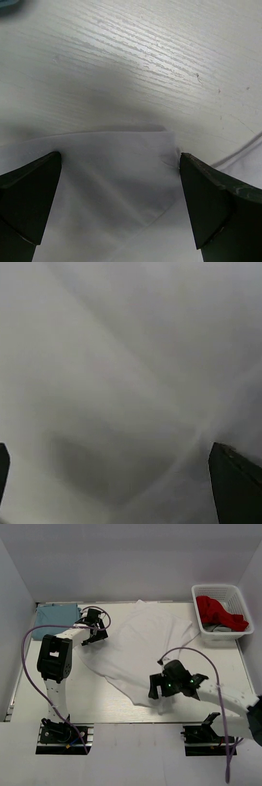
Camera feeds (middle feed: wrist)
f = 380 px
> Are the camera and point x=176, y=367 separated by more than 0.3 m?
No
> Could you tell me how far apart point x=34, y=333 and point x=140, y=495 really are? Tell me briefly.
~0.092 m
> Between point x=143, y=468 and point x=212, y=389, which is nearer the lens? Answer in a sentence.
Point x=212, y=389 sits closer.
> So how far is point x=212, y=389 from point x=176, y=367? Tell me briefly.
approx 0.017 m
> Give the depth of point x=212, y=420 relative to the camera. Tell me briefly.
Looks like 0.157 m.
